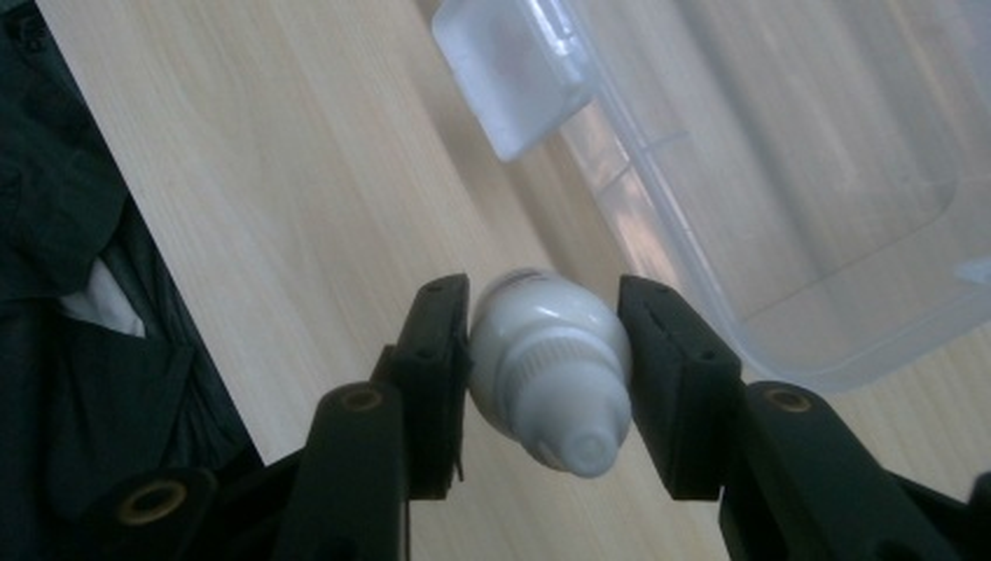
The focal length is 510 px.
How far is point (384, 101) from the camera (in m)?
0.27
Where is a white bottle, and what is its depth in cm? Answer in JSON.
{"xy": [548, 379], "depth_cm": 7.6}
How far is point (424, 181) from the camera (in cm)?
26.6
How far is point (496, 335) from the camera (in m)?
0.09
